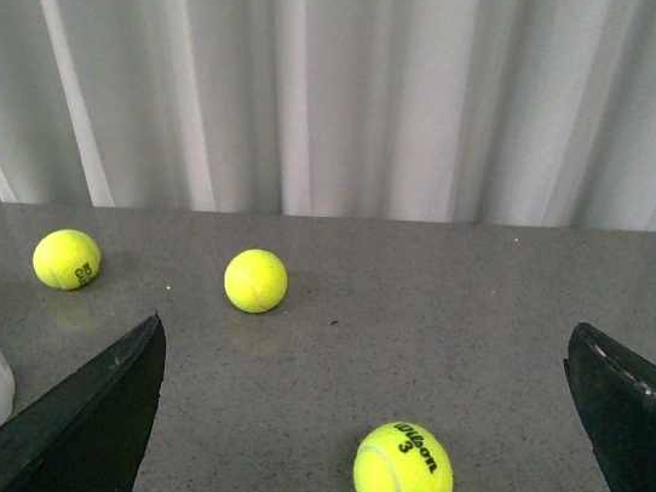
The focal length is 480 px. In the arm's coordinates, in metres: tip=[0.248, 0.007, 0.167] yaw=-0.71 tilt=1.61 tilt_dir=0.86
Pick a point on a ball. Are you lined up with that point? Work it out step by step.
Ball: at (403, 473)
Where the gripper would land if lowered vertically: below the picture
Offset right in the picture ~ 0.040 m
Offset up in the picture ~ 0.119 m
Picture right, in the arm's axes = (cos(yaw), sin(yaw)) = (cos(-0.71), sin(-0.71)) = (0.758, -0.652)
Picture up, in the arm's axes = (-sin(yaw), cos(yaw)) = (0.652, 0.758)
Move = offset right * picture right + offset up * picture up = 0.040 * (0.758, -0.652) + 0.119 * (0.652, 0.758) = (0.108, 0.064) m
Goal = tip + move = (0.248, 0.007) + (0.108, 0.064) = (0.356, 0.071) m
Distance to move = sqrt(0.108**2 + 0.064**2) = 0.126 m
Lined up (within 0.02 m)? 0.126 >= 0.02, so no
